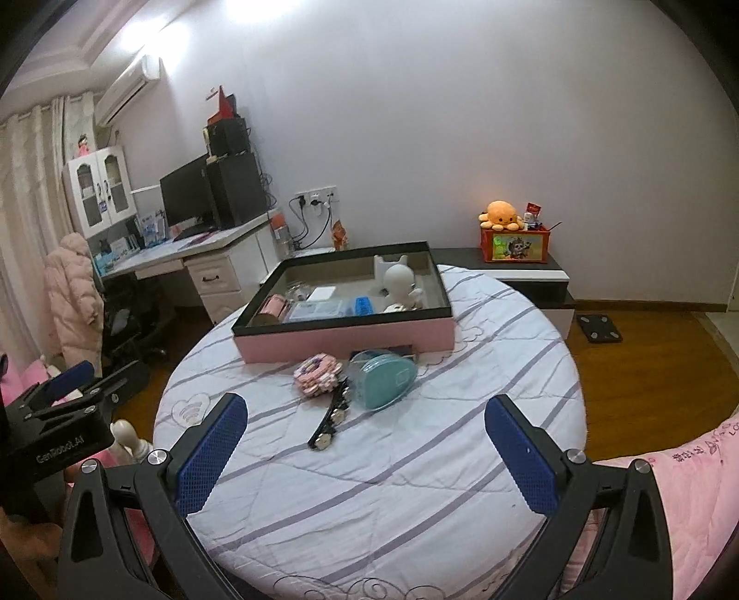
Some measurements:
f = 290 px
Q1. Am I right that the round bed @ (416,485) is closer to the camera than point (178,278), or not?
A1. yes

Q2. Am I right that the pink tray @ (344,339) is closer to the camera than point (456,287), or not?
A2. yes

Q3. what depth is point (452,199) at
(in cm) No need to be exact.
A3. Point (452,199) sits about 131 cm away.

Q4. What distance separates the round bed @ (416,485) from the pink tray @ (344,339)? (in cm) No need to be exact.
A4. Roughly 19 cm.

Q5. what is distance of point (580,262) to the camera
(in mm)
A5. Looks like 1274 mm.

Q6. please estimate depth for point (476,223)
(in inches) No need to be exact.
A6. The camera is 53 in from point (476,223).

